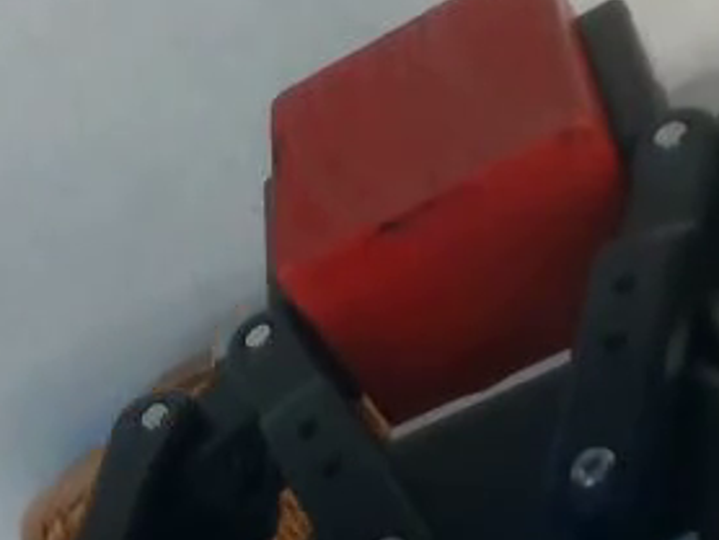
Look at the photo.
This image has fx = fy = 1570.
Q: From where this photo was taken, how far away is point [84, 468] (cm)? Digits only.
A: 46.2
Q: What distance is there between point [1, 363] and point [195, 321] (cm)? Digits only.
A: 6.8
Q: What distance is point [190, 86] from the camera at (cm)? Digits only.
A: 44.6
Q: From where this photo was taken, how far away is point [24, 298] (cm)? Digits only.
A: 49.7
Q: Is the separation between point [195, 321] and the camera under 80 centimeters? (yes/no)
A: yes
